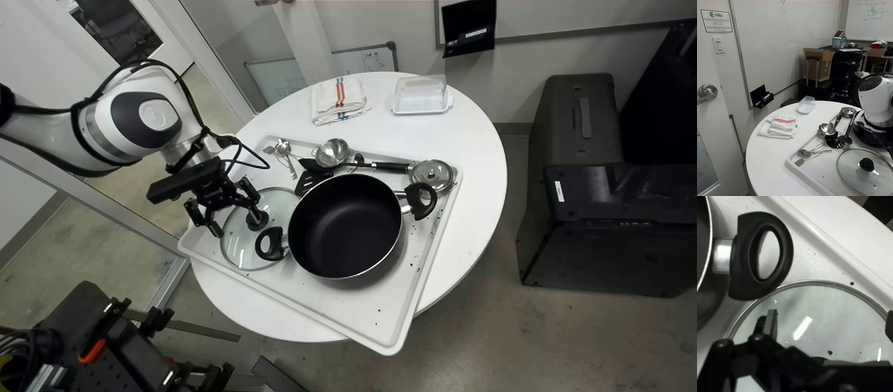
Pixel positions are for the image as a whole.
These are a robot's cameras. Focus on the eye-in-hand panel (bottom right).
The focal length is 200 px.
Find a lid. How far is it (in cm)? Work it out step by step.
Pixel: (825, 305)
Opposite edges: (815, 356), (827, 281)
Size in the image = sqrt((827 - 815)**2 + (356 - 281)**2) = 76 px
True size ~ 10.3 cm
Depth = focal length * true size / size in the image = 200 * 10.3 / 76 = 27.1 cm
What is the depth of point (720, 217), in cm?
21.5
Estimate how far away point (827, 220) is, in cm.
28.8
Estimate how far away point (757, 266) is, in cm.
17.5
